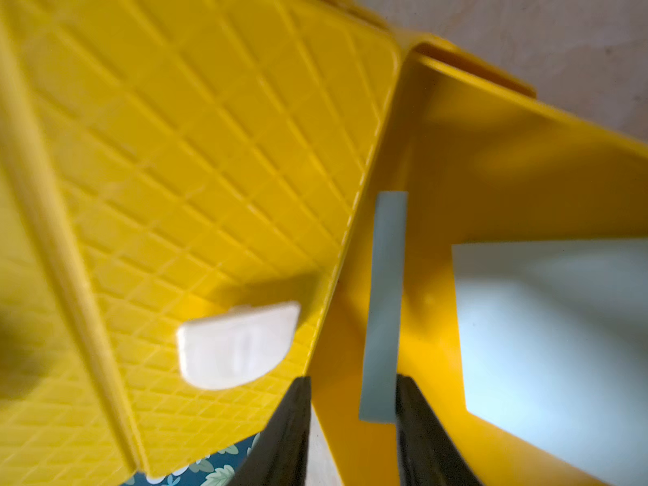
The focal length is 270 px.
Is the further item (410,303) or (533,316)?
(410,303)

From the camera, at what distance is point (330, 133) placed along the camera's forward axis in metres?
0.067

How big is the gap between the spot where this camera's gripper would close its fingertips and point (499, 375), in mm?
71

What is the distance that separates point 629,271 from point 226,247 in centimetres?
11.9

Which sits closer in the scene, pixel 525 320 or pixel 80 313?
pixel 80 313

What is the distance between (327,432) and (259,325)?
0.112 m

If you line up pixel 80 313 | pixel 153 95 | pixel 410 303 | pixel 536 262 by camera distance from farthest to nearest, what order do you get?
pixel 410 303 > pixel 536 262 > pixel 80 313 > pixel 153 95

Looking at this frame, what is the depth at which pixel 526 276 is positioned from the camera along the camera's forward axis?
10.1 centimetres

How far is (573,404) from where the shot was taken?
92 millimetres

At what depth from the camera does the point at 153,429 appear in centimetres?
11.2

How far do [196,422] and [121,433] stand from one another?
25mm

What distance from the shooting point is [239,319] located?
3.27 inches

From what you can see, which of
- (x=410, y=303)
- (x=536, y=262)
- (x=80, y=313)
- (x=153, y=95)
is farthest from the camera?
(x=410, y=303)

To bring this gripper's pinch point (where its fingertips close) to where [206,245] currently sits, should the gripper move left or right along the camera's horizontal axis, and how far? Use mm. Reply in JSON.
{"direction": "left", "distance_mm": 38}

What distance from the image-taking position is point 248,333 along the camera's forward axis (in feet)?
0.286

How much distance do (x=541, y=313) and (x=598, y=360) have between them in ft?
0.065

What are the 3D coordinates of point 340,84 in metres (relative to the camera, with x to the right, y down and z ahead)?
(0.004, -0.033, 0.061)

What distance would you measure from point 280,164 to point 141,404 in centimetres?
9.4

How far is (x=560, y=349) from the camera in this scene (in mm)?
93

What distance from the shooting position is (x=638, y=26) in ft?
0.253

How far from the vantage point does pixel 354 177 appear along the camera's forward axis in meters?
0.078

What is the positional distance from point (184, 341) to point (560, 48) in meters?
0.161

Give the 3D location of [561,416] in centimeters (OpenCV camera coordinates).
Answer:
(8.9, 6.1, 9.6)

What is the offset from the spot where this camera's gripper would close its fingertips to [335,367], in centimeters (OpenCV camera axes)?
(0.2, 3.3, 9.7)

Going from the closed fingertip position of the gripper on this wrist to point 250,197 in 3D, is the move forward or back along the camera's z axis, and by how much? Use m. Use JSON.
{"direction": "back", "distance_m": 0.027}

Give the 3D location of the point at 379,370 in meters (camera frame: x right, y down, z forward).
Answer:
(0.017, 0.037, 0.083)

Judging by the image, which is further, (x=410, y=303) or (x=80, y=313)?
(x=410, y=303)
